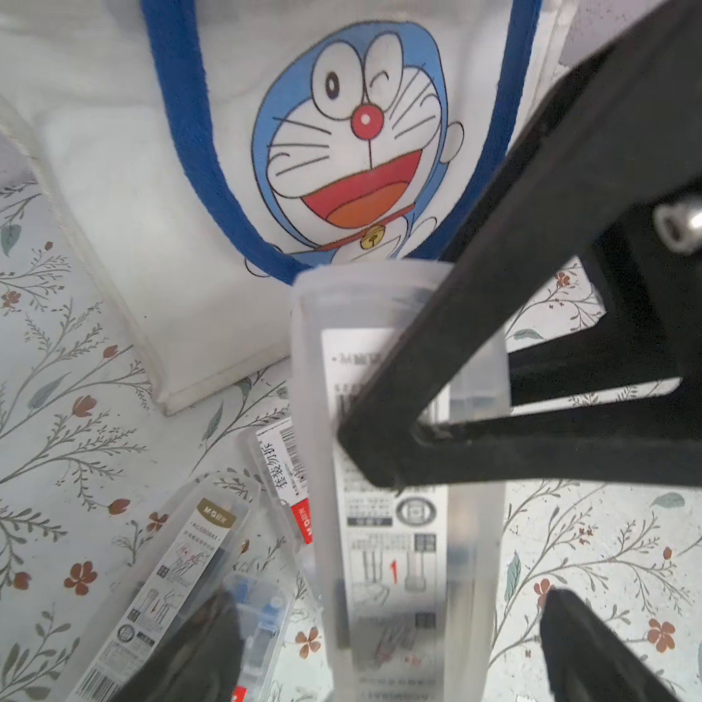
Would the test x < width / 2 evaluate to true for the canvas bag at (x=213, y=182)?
Yes
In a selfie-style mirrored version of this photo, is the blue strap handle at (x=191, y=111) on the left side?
No
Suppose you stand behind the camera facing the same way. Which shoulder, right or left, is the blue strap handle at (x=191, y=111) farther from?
Right
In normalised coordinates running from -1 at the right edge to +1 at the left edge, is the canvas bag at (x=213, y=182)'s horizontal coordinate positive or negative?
Positive
